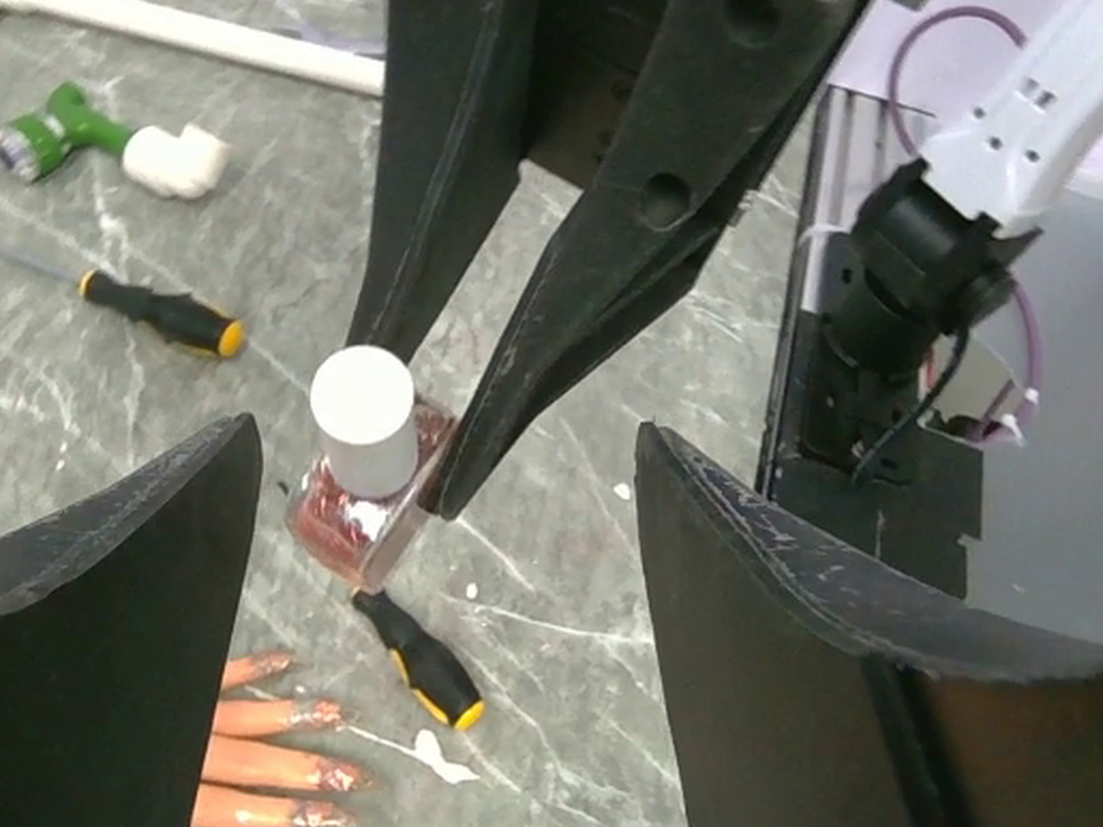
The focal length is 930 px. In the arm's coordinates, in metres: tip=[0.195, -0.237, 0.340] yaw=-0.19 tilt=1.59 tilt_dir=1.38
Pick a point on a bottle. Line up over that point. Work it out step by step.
Bottle: pixel (384, 425)
Where the gripper would land: below the image
Gap right in the image ≈ -0.010 m
Gap up in the image ≈ -0.004 m
Image right, in the arm's axes = (cos(yaw), sin(yaw)) = (cos(-0.19), sin(-0.19)) = (0.982, -0.189)
Image up, in the arm's axes = (-sin(yaw), cos(yaw)) = (0.189, 0.982)
Move = gap right * image right + gap up * image up = -0.010 * (0.982, -0.189) + (-0.004) * (0.189, 0.982) = (-0.011, -0.002) m
Goal = tip + move = (0.195, -0.237) + (-0.011, -0.002) = (0.184, -0.239) m
Distance to move = sqrt((-0.011)^2 + (-0.002)^2) = 0.011 m
Lined up to begin with (within 0.02 m)? 0.011 < 0.02, so yes
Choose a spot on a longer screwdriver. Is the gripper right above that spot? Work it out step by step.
Longer screwdriver: pixel (195, 326)
Where the gripper would land: below the image
Gap right in the image ≈ -0.130 m
Gap up in the image ≈ 0.256 m
Image right, in the arm's axes = (cos(yaw), sin(yaw)) = (cos(-0.19), sin(-0.19)) = (0.982, -0.189)
Image up, in the arm's axes = (-sin(yaw), cos(yaw)) = (0.189, 0.982)
Move = gap right * image right + gap up * image up = -0.130 * (0.982, -0.189) + 0.256 * (0.189, 0.982) = (-0.079, 0.276) m
Goal = tip + move = (0.195, -0.237) + (-0.079, 0.276) = (0.116, 0.039) m
Distance to move = sqrt((-0.079)^2 + 0.276^2) = 0.287 m
Lined up (within 0.02 m)? 0.287 >= 0.02, so no
